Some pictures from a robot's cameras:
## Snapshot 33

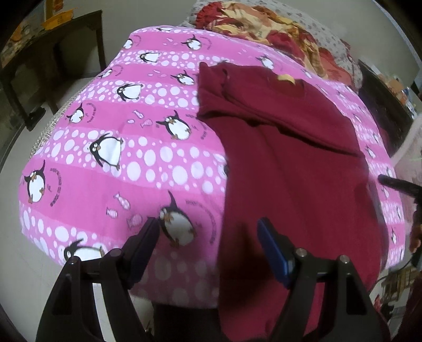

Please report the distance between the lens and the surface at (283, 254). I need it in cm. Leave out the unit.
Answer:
7.3
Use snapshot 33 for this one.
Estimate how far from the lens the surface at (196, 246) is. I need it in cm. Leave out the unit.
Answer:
15.7
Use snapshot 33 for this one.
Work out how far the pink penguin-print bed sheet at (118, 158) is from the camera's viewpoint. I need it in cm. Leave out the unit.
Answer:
18.6
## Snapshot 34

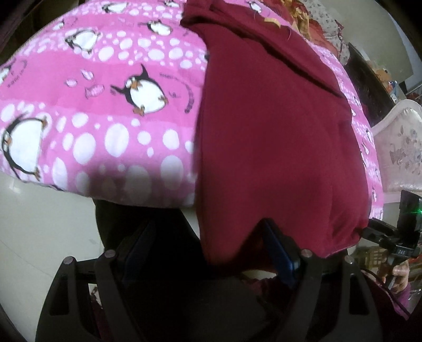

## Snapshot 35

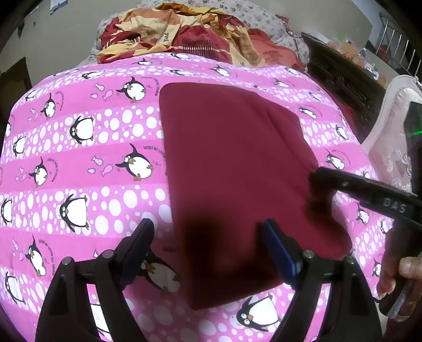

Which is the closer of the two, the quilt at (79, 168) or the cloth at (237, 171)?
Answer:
cloth
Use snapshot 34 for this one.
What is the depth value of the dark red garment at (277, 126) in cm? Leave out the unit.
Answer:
12.0
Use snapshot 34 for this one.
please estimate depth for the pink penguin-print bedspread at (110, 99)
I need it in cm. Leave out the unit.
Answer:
10.2
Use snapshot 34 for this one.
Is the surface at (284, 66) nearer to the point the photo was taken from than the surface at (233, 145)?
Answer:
Nope.
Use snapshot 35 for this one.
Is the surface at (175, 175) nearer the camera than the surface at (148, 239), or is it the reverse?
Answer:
surface at (148, 239)
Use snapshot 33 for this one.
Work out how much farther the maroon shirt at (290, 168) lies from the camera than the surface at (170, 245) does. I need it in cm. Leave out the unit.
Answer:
5.8
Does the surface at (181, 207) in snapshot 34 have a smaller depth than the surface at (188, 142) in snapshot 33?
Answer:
Yep.
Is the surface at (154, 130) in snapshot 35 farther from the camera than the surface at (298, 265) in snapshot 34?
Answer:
Yep.
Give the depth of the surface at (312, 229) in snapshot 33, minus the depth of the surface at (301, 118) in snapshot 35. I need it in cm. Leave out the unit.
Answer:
-13.2
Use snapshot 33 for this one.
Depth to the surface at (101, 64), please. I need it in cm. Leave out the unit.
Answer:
116.2
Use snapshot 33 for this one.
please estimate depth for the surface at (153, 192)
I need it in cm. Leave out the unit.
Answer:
17.9
